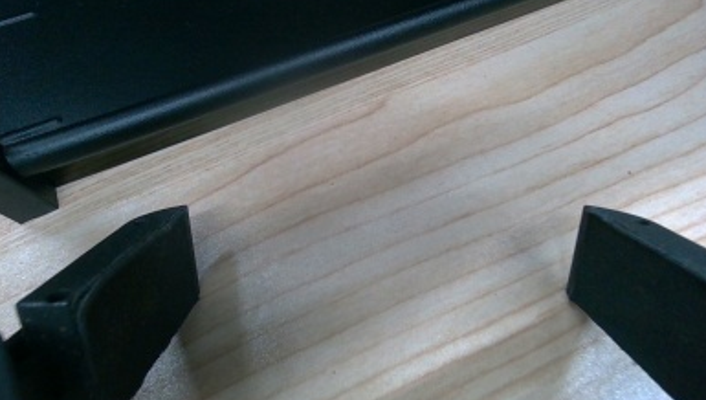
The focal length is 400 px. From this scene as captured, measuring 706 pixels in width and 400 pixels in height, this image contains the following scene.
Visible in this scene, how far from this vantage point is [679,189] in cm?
11.6

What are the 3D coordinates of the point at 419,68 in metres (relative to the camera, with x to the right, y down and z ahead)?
(0.022, -0.044, 0.133)

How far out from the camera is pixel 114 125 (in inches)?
3.83

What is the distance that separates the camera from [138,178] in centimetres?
11.5

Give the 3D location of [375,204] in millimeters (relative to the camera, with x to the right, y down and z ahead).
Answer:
(6, 1, 113)

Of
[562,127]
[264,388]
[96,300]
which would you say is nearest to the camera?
[96,300]

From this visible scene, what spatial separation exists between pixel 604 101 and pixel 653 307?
0.271 feet

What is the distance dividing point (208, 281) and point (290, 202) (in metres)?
0.030

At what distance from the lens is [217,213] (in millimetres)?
112

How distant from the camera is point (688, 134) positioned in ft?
0.405

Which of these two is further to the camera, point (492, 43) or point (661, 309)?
point (492, 43)

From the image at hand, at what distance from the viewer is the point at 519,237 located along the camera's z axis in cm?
11.0

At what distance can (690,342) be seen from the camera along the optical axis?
0.062 metres

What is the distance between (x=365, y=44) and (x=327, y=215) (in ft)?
0.157

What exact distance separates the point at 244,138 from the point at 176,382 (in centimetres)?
6.9

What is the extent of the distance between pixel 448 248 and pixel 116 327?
3.12 inches

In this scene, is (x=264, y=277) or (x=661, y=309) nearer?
(x=661, y=309)

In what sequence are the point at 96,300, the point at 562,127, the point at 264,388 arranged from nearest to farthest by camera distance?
1. the point at 96,300
2. the point at 264,388
3. the point at 562,127

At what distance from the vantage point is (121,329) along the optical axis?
0.062 metres

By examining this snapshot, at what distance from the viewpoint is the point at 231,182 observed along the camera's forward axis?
0.114m

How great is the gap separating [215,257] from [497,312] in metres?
0.076

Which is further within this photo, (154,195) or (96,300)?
(154,195)

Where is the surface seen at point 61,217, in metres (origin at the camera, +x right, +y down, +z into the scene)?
(-0.083, 0.005, 0.110)
